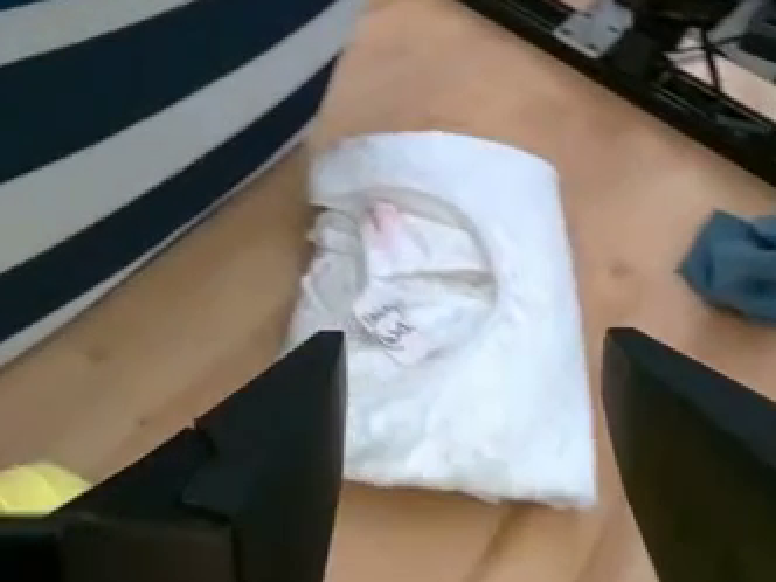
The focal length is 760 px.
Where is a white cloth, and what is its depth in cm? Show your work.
Pixel: (449, 309)
Endpoints: (291, 319), (580, 319)
Span in pixels = 580 - 291 = 289 px
Physical span ≈ 18.4 cm
Depth = focal length × physical span / span in pixels = 760 × 18.4 / 289 = 48.4 cm
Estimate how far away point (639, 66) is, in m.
0.75
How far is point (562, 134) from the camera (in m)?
0.69
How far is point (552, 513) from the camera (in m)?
0.44
